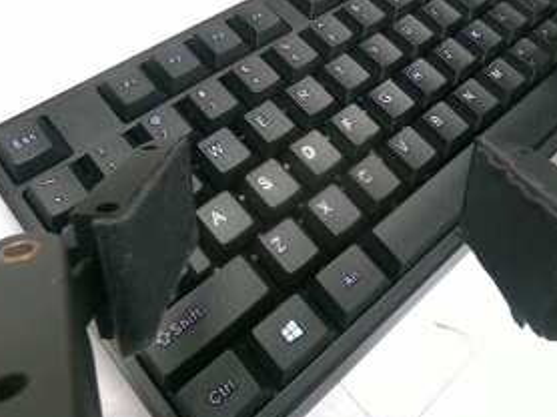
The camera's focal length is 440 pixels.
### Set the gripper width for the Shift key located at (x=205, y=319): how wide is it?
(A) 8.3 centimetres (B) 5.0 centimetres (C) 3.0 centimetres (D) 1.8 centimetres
D

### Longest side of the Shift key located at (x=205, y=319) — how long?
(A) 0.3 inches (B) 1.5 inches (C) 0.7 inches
B

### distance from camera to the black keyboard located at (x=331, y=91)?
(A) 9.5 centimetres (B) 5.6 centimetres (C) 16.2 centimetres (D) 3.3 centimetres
C

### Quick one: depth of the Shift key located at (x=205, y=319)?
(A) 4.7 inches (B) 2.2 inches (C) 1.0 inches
A

